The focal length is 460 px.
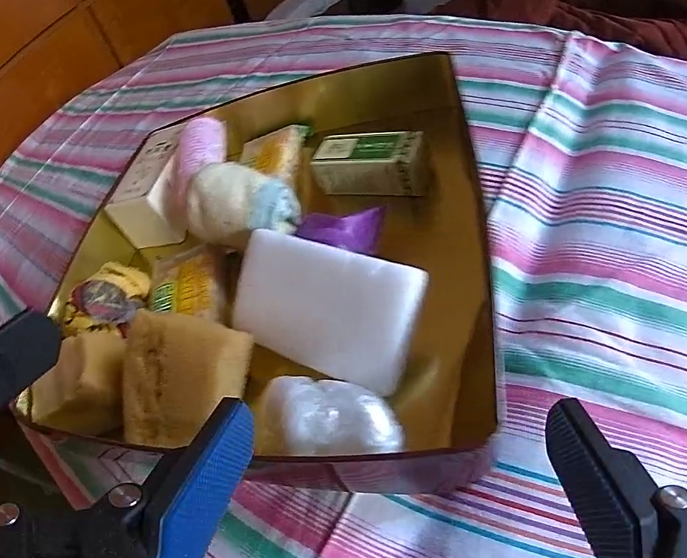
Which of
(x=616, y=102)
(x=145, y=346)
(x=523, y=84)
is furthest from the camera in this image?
(x=523, y=84)

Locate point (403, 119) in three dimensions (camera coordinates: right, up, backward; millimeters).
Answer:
(45, 125, -340)

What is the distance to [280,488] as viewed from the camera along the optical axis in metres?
0.20

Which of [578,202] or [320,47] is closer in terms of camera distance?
[578,202]

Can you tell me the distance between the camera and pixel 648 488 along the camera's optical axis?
0.07m

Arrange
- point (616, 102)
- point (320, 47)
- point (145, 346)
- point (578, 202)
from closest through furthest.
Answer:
point (145, 346) < point (578, 202) < point (616, 102) < point (320, 47)

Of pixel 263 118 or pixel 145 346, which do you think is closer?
pixel 145 346

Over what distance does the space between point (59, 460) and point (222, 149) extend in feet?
0.83

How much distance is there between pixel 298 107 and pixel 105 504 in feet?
1.09

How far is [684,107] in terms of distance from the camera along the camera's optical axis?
0.27 meters

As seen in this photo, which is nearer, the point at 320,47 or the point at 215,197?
the point at 215,197

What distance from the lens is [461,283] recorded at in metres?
0.24

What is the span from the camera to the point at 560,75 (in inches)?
12.72

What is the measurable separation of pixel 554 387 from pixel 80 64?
3.498 feet

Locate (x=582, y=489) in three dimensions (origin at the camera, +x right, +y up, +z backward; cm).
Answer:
(5.1, -4.6, -8.2)

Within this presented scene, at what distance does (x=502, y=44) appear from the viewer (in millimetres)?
379

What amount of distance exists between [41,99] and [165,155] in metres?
0.72

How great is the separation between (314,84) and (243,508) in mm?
295

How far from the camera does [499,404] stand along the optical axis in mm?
142

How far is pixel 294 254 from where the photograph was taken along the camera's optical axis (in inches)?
8.62

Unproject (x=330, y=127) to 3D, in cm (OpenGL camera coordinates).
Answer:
(-1.2, 12.4, -36.1)

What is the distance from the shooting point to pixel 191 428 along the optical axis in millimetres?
188

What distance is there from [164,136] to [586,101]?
0.35m
